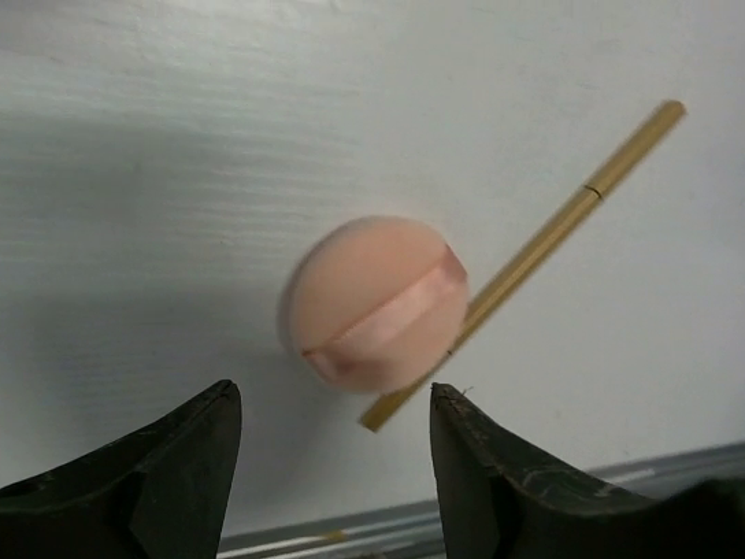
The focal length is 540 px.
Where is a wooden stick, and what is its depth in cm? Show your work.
Position in the image: (527, 261)
Opposite edges: (365, 427), (680, 103)
Size in the image = √((680 - 365)² + (427 - 103)²) = 452 px
Real size ≈ 15.7 cm
Distance = focal length · real size / size in the image = 540 · 15.7 / 452 = 18.8 cm
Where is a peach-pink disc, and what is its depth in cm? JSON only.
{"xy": [374, 318], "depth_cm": 16.6}
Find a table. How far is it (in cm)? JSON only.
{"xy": [89, 165], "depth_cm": 13.1}
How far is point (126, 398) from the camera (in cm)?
16.1
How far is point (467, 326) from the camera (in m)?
0.19
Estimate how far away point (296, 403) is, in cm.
18.4
